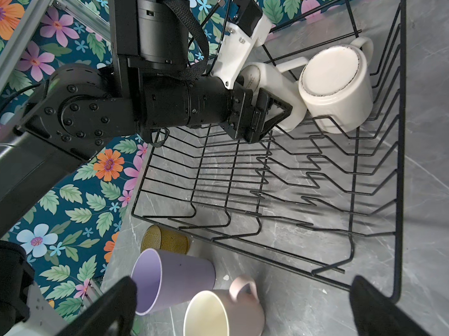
The white mug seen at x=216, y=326, compared to the dish rack seen at x=295, y=199, appears on the left side in the image.
Looking at the image, the white mug is positioned relative to the dish rack seen at x=295, y=199 in this vertical direction: down.
